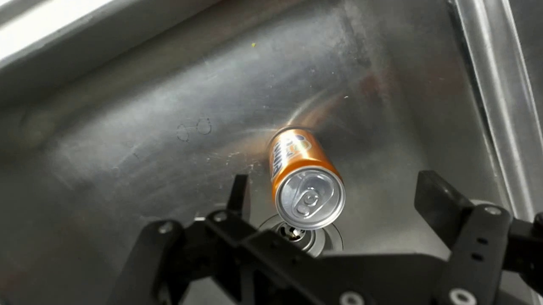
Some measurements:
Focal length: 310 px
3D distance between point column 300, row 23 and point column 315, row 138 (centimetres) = 11.3
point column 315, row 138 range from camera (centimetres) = 32.3
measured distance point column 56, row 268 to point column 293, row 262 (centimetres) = 30.6
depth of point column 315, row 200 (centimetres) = 24.1
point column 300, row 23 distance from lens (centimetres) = 29.2
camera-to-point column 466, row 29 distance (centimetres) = 18.6
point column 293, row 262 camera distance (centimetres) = 8.3
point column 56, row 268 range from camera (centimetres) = 29.1
